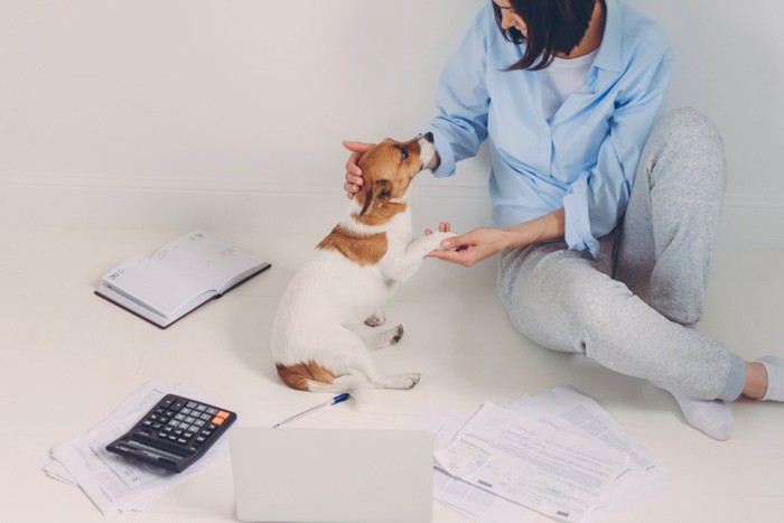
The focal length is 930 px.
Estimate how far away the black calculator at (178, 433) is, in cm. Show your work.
Edges: (105, 448), (236, 414)
Physical size parallel to the image plane: about 25.2 cm
Size in the image = sqrt((236 - 105)^2 + (448 - 414)^2) = 135 px
Depth = focal length * physical size / size in the image = 930 * 25.2 / 135 = 173.6 cm
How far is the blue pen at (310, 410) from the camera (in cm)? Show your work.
Edges: (272, 425), (350, 395)
Physical size parallel to the image plane: about 16.7 cm
Size in the image = sqrt((350 - 272)^2 + (425 - 395)^2) = 84 px
Depth = focal length * physical size / size in the image = 930 * 16.7 / 84 = 184.9 cm
